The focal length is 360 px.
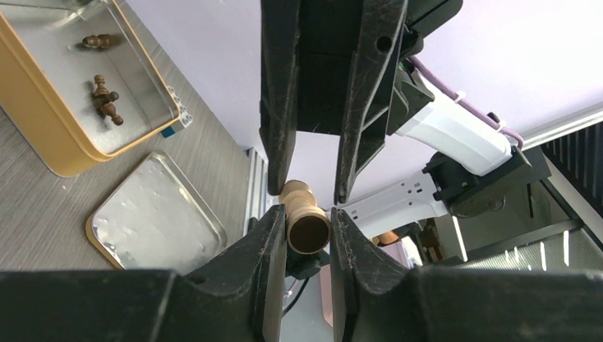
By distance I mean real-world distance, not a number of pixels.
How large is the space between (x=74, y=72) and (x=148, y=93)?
0.313 ft

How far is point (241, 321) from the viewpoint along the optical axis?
0.218 ft

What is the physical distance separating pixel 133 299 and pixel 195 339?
1.7 centimetres

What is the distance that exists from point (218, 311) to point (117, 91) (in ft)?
1.661

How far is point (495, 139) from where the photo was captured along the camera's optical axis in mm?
415

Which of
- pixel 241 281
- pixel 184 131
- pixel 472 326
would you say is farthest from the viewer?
pixel 184 131

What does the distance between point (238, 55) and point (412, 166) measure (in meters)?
0.506

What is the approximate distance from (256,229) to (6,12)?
426mm

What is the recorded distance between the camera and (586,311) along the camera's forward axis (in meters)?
0.031

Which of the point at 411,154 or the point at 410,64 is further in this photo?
the point at 411,154

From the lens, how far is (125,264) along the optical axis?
387 mm

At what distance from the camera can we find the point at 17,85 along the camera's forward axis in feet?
1.056

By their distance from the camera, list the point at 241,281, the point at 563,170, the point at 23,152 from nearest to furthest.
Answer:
the point at 241,281 < the point at 23,152 < the point at 563,170

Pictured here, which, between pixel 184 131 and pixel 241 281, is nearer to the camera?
pixel 241 281

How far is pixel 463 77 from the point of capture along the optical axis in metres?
0.747

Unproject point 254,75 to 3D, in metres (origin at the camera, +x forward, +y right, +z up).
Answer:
(0.718, -0.095, 0.193)

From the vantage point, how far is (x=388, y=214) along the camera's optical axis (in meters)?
0.532

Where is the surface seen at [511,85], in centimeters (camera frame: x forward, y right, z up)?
(76.8, 46.6, 18.9)

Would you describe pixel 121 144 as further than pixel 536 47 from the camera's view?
No

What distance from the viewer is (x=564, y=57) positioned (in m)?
0.731

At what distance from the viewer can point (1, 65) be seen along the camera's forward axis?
1.038 feet

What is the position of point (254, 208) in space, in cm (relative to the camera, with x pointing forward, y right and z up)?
(73.4, -9.6, -7.6)

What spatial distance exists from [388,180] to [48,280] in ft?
3.048
